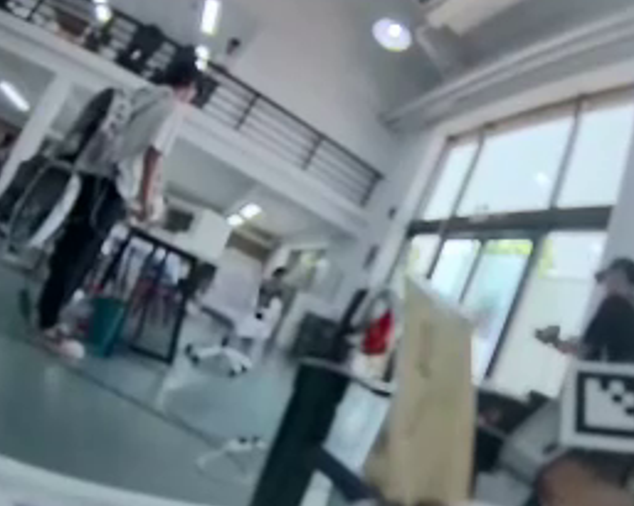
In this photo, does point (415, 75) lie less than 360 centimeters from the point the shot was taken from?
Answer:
nope
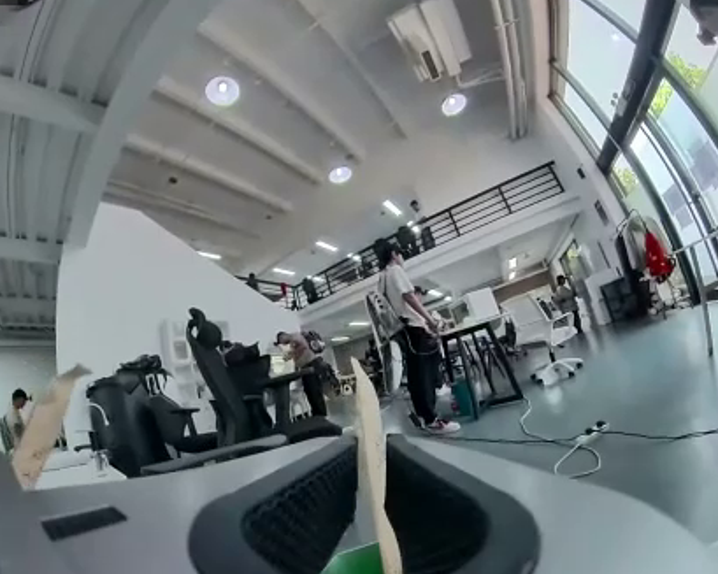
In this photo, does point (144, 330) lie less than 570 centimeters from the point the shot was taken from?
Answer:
yep
